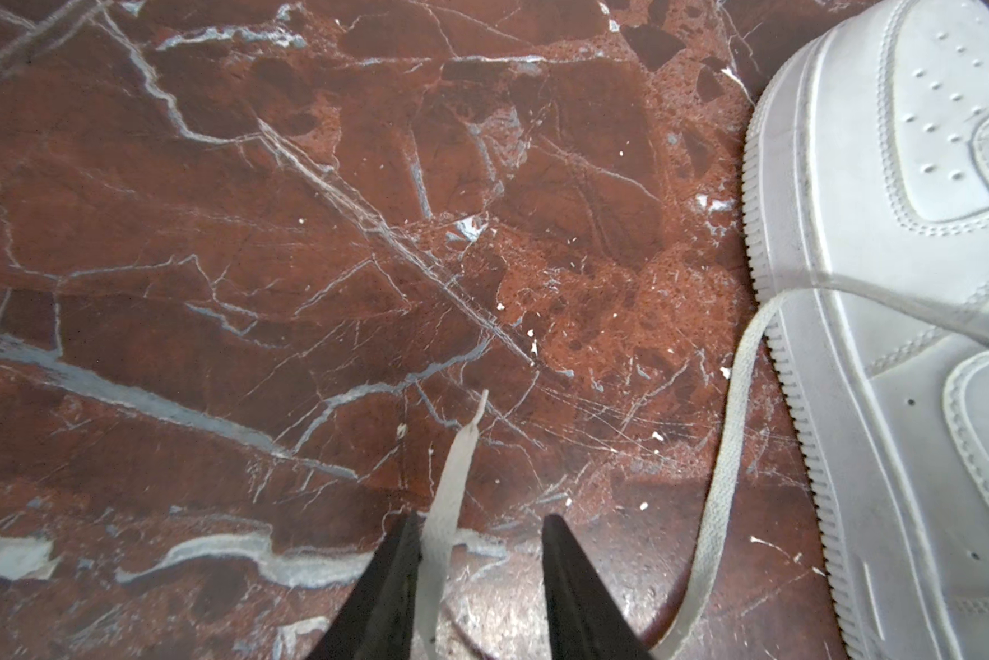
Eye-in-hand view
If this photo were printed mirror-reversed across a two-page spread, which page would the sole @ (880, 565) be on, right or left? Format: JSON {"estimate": "left"}
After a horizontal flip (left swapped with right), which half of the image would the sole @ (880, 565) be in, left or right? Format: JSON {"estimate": "left"}
